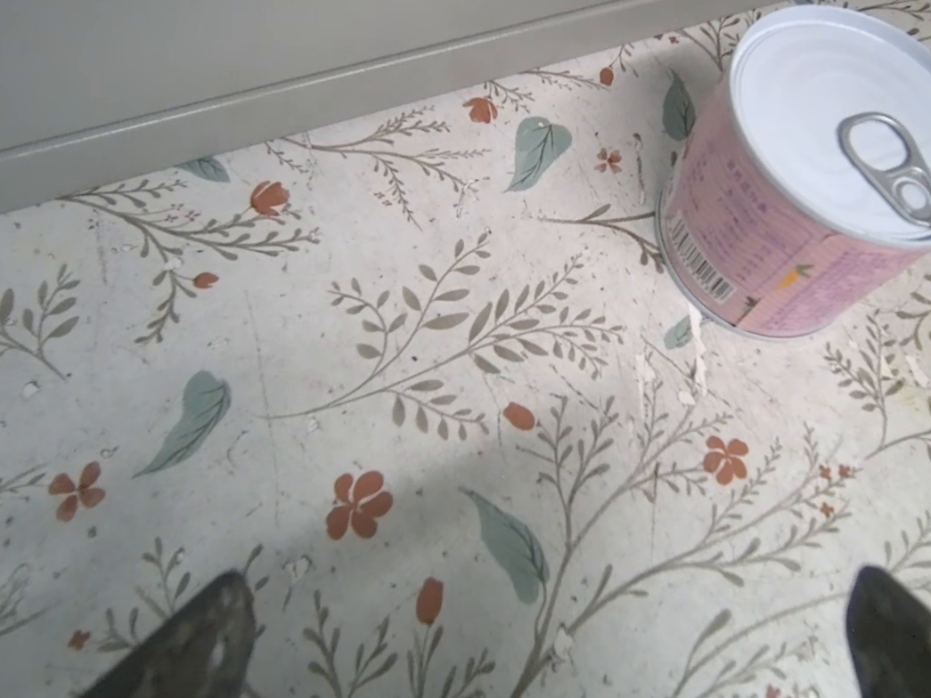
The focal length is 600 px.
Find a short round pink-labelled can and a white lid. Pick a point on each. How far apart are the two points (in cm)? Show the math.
Short round pink-labelled can: at (840, 166), depth ≈ 15.3 cm
White lid: at (822, 66), depth ≈ 16.8 cm
Difference across the image ≈ 2.8 cm
Depth difference = 16.8 − 15.3 = 1.5 cm
Distance = √(difference across the image² + depth difference²) = √(2.8² + 1.5²) = 3.2 cm
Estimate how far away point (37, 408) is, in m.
0.156
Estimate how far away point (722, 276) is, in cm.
18.0
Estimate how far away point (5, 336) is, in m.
0.162
